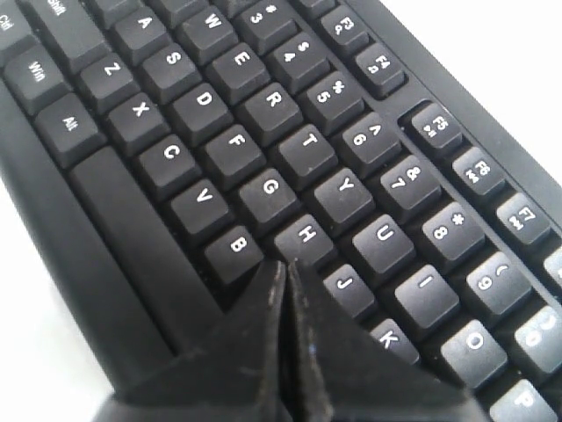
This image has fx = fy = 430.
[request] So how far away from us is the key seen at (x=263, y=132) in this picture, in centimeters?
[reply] 14.0 cm
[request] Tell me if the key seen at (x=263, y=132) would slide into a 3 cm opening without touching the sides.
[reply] yes
